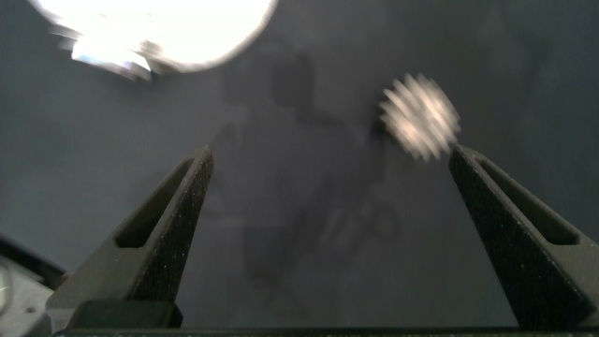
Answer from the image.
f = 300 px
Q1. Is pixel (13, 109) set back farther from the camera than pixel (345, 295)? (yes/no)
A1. no

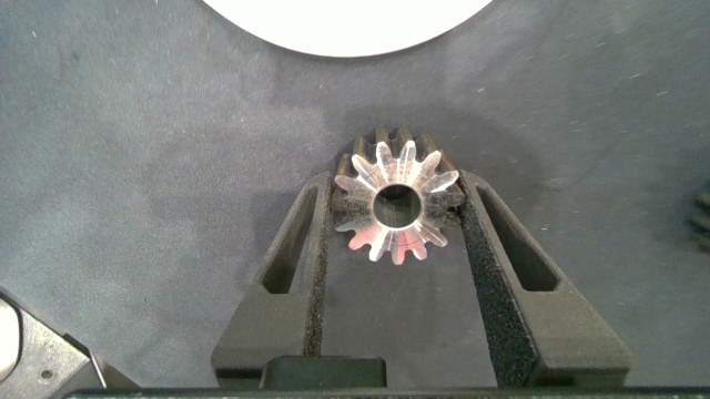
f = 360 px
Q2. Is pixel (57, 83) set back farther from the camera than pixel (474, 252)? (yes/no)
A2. yes

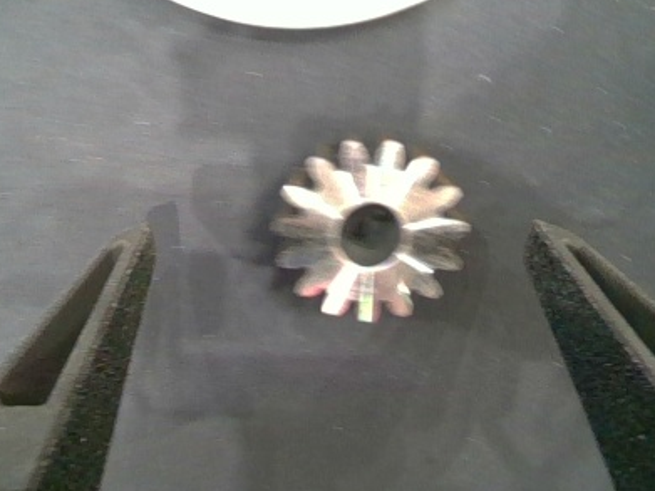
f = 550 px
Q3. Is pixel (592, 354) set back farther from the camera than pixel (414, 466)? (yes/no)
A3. no

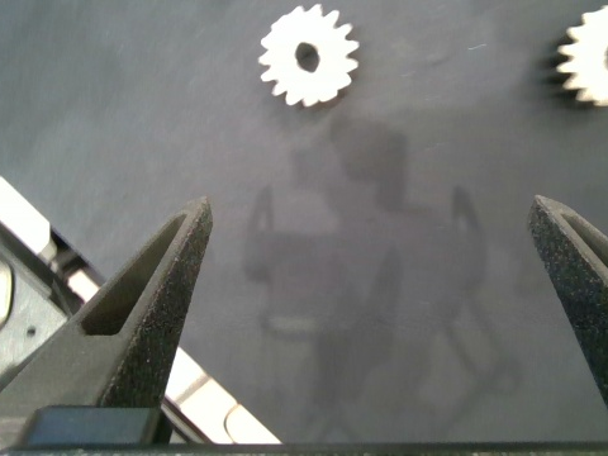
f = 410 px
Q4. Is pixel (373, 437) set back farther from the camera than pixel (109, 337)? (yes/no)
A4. yes

